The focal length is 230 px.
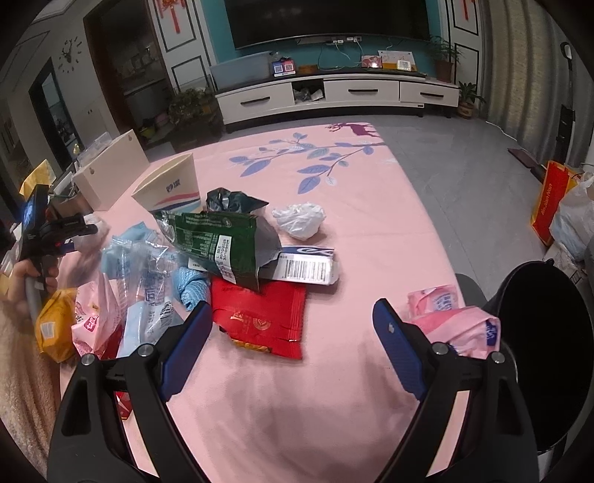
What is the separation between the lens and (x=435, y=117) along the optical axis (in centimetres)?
151.0

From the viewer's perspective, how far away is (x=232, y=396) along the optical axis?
14.5 cm

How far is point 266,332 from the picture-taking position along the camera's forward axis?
155 mm

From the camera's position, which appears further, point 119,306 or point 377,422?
point 119,306

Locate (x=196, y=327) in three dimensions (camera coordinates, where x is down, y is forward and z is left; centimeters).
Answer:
(3.8, 9.1, 4.4)

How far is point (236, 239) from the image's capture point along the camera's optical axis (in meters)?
0.158

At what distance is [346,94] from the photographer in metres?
1.473

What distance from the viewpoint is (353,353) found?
0.157 meters

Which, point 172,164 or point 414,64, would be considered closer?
point 172,164

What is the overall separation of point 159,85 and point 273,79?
2.410 meters

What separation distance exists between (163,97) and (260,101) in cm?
227.5

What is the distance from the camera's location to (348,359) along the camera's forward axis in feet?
0.507

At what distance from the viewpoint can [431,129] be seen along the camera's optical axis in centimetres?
134.0

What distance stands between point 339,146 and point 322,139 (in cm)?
4.8

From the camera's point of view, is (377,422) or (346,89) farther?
(346,89)

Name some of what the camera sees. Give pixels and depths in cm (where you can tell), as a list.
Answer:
- red packet [260, 319]: 15.7 cm
- paper cup [170, 189]: 24.7 cm
- black bin [549, 334]
- TV cabinet [334, 93]: 147.7 cm
- green snack bag [222, 241]: 16.3 cm
- barcoded box [308, 265]: 18.1 cm

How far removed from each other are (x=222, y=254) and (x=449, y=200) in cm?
101.1

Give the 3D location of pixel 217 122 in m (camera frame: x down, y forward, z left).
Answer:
(-0.978, 1.625, 0.638)
